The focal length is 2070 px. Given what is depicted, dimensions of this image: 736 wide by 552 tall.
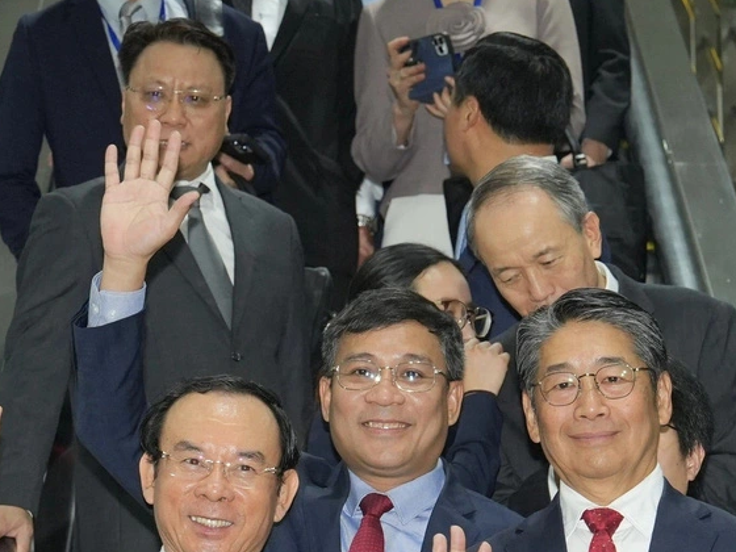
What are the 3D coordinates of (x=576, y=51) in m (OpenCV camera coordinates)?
(0.65, -0.70, 6.55)

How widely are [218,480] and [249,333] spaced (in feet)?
3.72

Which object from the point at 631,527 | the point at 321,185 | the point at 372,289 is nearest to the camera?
the point at 631,527

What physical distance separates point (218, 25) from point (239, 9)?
1.48 ft

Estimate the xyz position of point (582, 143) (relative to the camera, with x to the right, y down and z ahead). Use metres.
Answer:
(0.68, -0.42, 6.61)

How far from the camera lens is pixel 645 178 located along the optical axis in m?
6.96

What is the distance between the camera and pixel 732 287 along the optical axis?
629 cm

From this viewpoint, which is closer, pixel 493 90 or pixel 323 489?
pixel 323 489

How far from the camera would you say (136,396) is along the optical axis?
13.7ft

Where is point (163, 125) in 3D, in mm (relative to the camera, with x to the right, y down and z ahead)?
(-482, -355, 4887)

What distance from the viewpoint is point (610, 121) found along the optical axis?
6700 millimetres

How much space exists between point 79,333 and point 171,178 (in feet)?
1.21

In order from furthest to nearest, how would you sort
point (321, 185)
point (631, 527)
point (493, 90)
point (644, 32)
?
1. point (644, 32)
2. point (321, 185)
3. point (493, 90)
4. point (631, 527)

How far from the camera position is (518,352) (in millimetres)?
3868

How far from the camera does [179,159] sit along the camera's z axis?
15.7ft

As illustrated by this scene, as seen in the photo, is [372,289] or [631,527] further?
[372,289]

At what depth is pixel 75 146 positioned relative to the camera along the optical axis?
5772mm

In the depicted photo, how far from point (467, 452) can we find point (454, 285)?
1.73 feet

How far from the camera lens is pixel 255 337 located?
15.4 feet

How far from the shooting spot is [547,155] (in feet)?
18.1

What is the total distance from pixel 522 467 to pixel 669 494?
111 centimetres

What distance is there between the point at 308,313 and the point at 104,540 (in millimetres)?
769

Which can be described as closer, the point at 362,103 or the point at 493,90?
the point at 493,90
